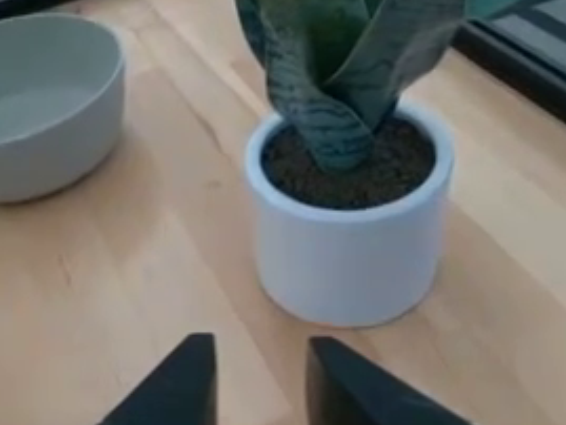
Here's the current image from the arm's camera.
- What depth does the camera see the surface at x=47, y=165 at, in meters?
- 0.404 m
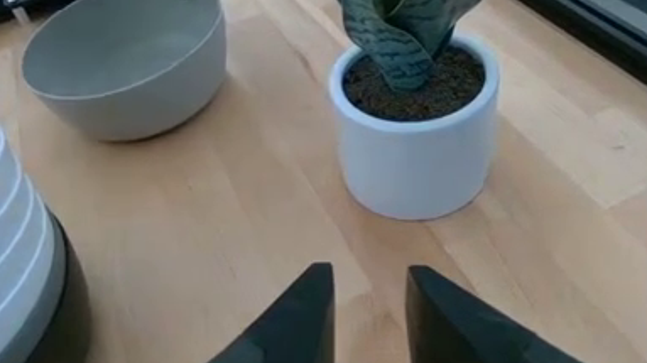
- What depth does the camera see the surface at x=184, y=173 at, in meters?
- 0.392 m
